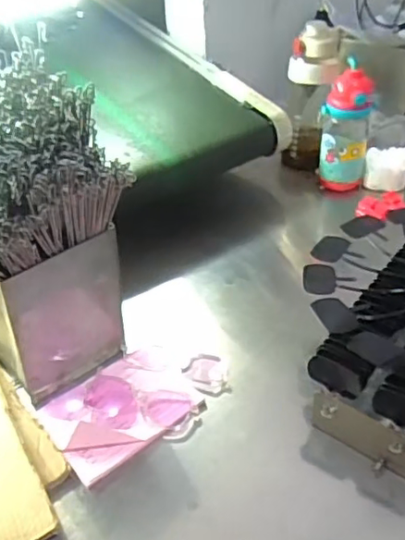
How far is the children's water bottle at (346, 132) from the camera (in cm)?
100.8
